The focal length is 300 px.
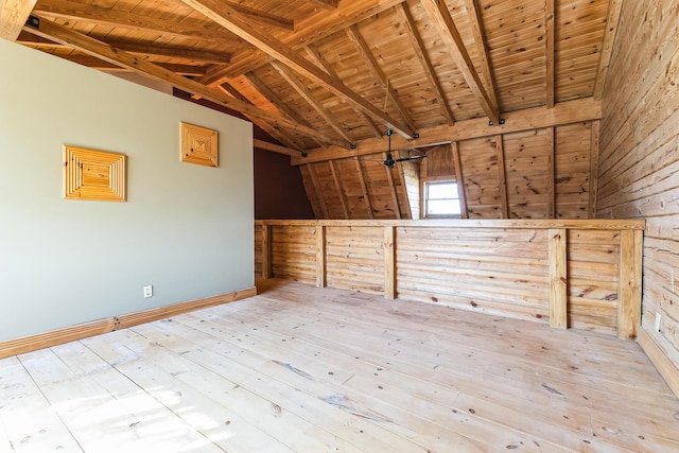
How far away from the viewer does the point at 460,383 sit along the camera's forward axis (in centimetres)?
188

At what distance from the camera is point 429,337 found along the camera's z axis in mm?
2643

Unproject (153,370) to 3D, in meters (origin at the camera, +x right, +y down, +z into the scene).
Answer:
(-1.26, 0.98, 2.04)

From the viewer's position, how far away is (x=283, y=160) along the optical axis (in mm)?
7465

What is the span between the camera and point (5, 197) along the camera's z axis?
2.27m

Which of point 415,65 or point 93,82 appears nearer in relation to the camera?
point 93,82

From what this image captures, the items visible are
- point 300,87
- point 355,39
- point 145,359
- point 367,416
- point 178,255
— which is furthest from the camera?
point 300,87

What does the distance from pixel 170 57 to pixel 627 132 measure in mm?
5463

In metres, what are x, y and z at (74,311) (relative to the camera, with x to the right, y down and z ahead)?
(-2.27, 0.73, 2.59)

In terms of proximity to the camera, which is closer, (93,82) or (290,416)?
(290,416)

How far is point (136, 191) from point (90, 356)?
59.0 inches

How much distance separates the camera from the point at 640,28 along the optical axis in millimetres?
2508

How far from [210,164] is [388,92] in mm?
3041

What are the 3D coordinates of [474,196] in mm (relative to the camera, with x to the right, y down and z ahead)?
(2727, -599, 6082)

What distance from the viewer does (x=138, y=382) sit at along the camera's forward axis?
1.89 m

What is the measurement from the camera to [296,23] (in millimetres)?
3977

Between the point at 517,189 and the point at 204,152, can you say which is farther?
the point at 517,189

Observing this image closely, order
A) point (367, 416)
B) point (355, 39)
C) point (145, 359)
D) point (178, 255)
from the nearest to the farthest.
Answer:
1. point (367, 416)
2. point (145, 359)
3. point (178, 255)
4. point (355, 39)

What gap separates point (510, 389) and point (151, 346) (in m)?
2.64

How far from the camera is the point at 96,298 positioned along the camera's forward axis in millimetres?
2705

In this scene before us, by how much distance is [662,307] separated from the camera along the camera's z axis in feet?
6.88

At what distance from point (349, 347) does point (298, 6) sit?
3915mm

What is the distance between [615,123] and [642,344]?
2.48 meters
